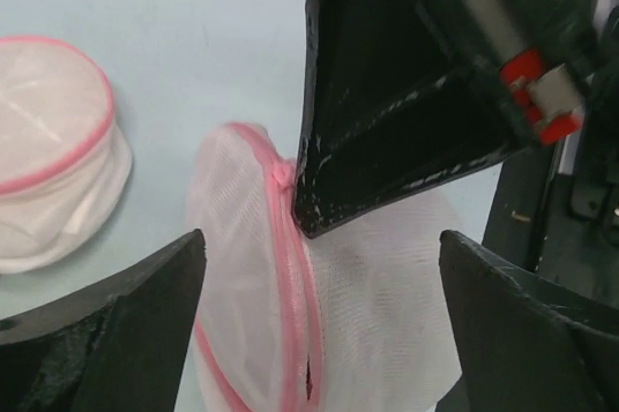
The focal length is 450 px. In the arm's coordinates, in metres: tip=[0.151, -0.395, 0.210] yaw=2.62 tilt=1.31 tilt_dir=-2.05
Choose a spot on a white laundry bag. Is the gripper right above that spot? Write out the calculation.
White laundry bag: at (43, 157)
Going straight down, the gripper lands at: (327, 256)
Offset right in the image: about -0.231 m
Offset up in the image: about 0.117 m
Image right, in the arm's axes = (cos(yaw), sin(yaw)) = (cos(2.62), sin(2.62)) = (-0.867, 0.498)
Image up, in the arm's axes = (-sin(yaw), cos(yaw)) = (-0.498, -0.867)
Move = offset right * image right + offset up * image up = -0.231 * (-0.867, 0.498) + 0.117 * (-0.498, -0.867) = (0.142, -0.216) m
Goal = tip + move = (0.151, -0.395) + (0.142, -0.216) = (0.293, -0.611) m
Length of the move = sqrt(0.142^2 + (-0.216)^2) = 0.258 m
Lined up (within 0.02 m)? 0.258 >= 0.02, so no
